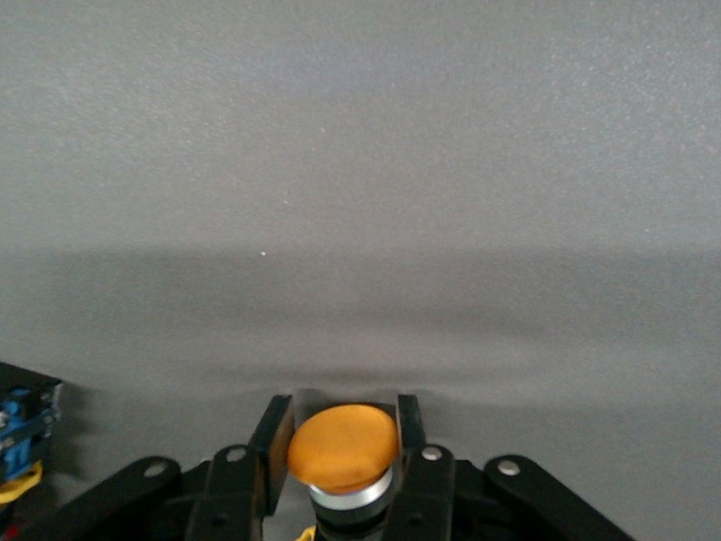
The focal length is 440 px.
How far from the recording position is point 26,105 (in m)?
0.15

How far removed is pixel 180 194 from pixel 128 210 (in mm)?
20

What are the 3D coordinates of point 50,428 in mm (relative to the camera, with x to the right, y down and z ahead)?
(-122, 61, 168)

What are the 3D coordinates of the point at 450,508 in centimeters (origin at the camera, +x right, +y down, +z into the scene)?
(1.8, 4.8, 8.8)

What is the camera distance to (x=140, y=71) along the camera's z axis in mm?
146

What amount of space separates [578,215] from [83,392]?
0.641 ft

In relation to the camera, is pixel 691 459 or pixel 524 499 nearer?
pixel 524 499

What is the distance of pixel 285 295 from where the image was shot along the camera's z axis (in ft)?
0.52

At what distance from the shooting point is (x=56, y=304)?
0.16 metres

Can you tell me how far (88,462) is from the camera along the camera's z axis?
175 mm

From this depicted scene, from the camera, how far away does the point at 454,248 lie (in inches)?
5.94

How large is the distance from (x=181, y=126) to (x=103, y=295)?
70 millimetres

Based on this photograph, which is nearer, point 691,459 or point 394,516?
point 394,516

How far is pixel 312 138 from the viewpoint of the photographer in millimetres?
147

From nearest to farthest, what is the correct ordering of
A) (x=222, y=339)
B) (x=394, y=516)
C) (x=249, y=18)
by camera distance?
(x=394, y=516), (x=249, y=18), (x=222, y=339)

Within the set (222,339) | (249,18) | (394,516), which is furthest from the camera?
(222,339)

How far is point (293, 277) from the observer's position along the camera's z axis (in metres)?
0.16

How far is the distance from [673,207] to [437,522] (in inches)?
5.06

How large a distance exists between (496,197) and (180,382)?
0.14 m

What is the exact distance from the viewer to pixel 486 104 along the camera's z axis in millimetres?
142

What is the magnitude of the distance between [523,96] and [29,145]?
17.1cm

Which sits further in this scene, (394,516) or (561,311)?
(561,311)

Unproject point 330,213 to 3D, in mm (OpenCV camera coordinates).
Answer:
(-11, -20, 151)
